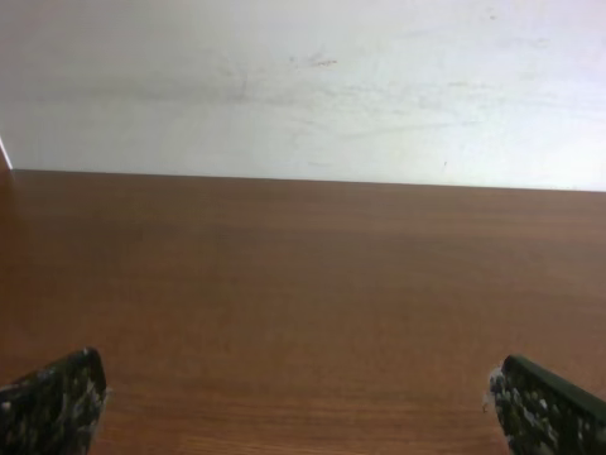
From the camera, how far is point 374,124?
59.0 cm

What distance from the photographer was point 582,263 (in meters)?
0.437

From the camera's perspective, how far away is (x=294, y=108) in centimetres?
59.1

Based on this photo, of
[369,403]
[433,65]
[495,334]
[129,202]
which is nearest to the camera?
[369,403]

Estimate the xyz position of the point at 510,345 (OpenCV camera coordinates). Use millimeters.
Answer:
(173, 98, 336)

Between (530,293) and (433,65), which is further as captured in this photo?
(433,65)

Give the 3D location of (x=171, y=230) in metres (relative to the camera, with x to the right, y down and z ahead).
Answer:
(-0.163, 0.004, 0.510)

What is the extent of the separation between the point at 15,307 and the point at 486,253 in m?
0.485

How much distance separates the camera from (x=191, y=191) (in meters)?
0.611

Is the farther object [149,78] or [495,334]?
[149,78]

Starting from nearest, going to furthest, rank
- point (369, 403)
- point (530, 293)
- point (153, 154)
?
point (369, 403)
point (530, 293)
point (153, 154)

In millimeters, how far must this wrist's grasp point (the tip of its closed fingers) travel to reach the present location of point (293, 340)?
258

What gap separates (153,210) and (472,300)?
414 millimetres

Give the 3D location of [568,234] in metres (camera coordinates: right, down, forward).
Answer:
(0.324, 0.008, 0.491)

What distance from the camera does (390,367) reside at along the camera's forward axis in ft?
1.044

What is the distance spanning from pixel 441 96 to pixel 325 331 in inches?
14.99

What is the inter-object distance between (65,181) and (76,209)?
0.382 feet

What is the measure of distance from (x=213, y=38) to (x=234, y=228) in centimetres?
26.4

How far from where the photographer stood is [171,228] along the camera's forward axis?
20.34 inches

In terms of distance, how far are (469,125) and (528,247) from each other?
0.199 m

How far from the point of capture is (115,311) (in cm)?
37.9

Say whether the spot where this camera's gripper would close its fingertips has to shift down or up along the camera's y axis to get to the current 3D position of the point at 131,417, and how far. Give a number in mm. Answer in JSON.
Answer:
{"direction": "down", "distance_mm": 97}

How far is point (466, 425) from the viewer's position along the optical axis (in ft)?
0.899

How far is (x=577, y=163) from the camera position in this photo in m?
0.583

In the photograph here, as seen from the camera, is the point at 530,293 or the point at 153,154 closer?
the point at 530,293

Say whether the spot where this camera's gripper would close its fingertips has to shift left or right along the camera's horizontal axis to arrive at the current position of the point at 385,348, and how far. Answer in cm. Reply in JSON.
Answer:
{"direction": "right", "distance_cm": 6.8}

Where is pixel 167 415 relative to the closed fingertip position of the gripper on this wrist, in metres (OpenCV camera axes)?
(-0.095, 0.096, 0.189)
